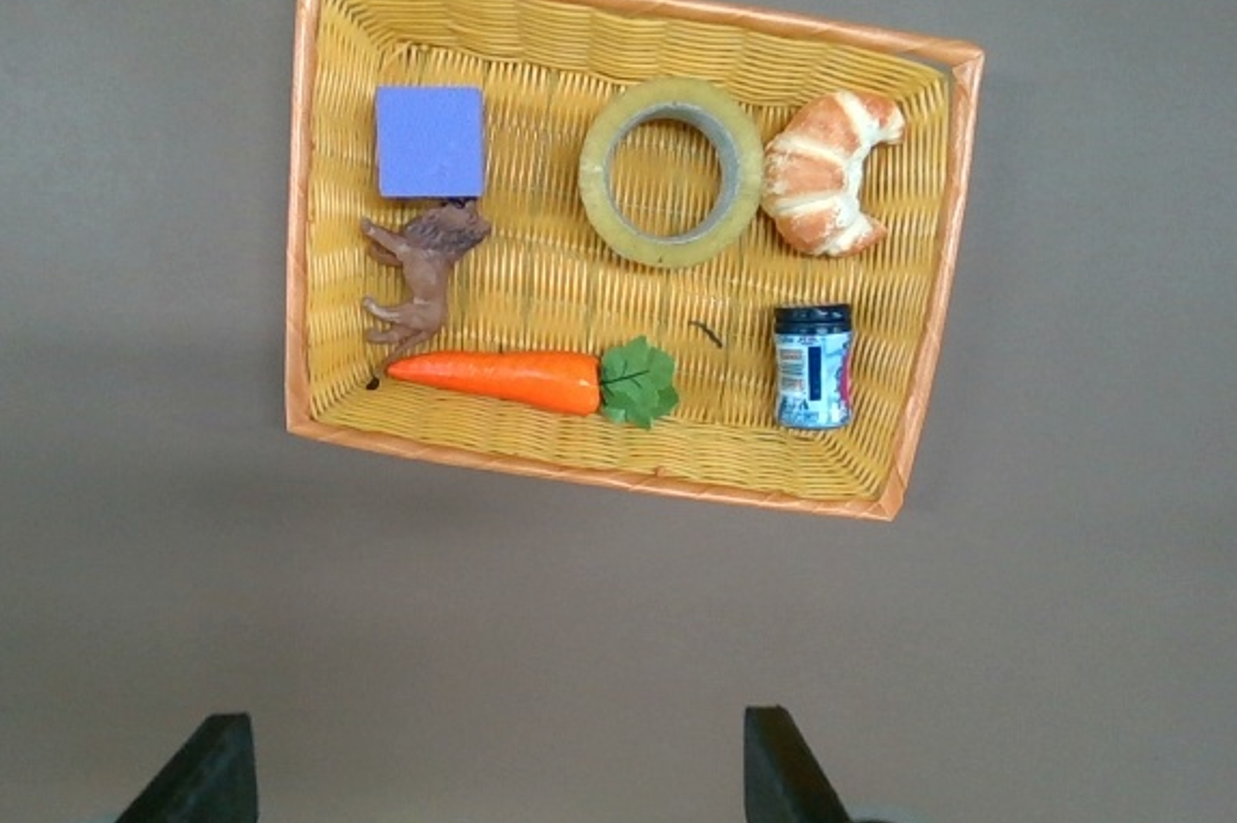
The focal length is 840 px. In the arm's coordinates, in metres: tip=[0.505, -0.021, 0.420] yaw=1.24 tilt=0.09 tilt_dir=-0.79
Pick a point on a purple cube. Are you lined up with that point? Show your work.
Purple cube: pixel (429, 126)
Going straight down, the gripper lands at: (558, 394)
Offset right in the image ≈ -0.070 m
Offset up in the image ≈ 0.161 m
Image right, in the arm's axes = (cos(yaw), sin(yaw)) = (cos(1.24), sin(1.24)) = (0.325, 0.946)
Image up, in the arm's axes = (-sin(yaw), cos(yaw)) = (-0.946, 0.325)
Move = offset right × image right + offset up × image up = -0.070 × (0.325, 0.946) + 0.161 × (-0.946, 0.325) = (-0.175, -0.014) m
Target = tip + move = (0.505, -0.021) + (-0.175, -0.014) = (0.330, -0.035) m
Distance to move = √((-0.175)² + (-0.014)²) = 0.176 m
Lined up (within 0.02 m)? 0.176 ≥ 0.02, so no
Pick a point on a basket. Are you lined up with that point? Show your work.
Basket: pixel (548, 48)
Going straight down, the gripper lands at: (558, 394)
Offset right in the image ≈ -0.005 m
Offset up in the image ≈ 0.211 m
Image right, in the arm's axes = (cos(yaw), sin(yaw)) = (cos(1.24), sin(1.24)) = (0.325, 0.946)
Image up, in the arm's axes = (-sin(yaw), cos(yaw)) = (-0.946, 0.325)
Move = offset right × image right + offset up × image up = -0.005 × (0.325, 0.946) + 0.211 × (-0.946, 0.325) = (-0.201, 0.064) m
Target = tip + move = (0.505, -0.021) + (-0.201, 0.064) = (0.304, 0.043) m
Distance to move = √((-0.201)² + 0.064²) = 0.211 m
Lined up (within 0.02 m)? 0.211 ≥ 0.02, so no
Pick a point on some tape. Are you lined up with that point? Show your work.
Tape: pixel (692, 102)
Going straight down, the gripper lands at: (558, 394)
Offset right in the image ≈ 0.080 m
Offset up in the image ≈ 0.174 m
Image right, in the arm's axes = (cos(yaw), sin(yaw)) = (cos(1.24), sin(1.24)) = (0.325, 0.946)
Image up, in the arm's axes = (-sin(yaw), cos(yaw)) = (-0.946, 0.325)
Move = offset right × image right + offset up × image up = 0.080 × (0.325, 0.946) + 0.174 × (-0.946, 0.325) = (-0.139, 0.132) m
Target = tip + move = (0.505, -0.021) + (-0.139, 0.132) = (0.366, 0.111) m
Distance to move = √((-0.139)² + 0.132²) = 0.192 m
Lined up (within 0.02 m)? 0.192 ≥ 0.02, so no
